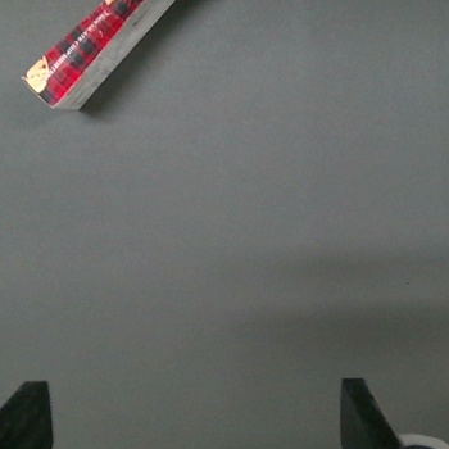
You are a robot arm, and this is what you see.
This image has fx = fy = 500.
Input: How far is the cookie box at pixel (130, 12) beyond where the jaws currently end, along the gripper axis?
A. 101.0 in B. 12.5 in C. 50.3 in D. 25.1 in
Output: B. 12.5 in
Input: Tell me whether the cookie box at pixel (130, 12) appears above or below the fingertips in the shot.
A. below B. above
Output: B. above
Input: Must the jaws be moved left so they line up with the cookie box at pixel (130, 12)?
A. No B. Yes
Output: B. Yes
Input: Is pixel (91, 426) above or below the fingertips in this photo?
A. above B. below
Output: B. below
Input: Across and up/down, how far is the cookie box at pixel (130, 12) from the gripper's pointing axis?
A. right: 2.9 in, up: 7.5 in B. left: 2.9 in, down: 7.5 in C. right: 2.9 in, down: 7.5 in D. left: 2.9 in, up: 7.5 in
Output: D. left: 2.9 in, up: 7.5 in
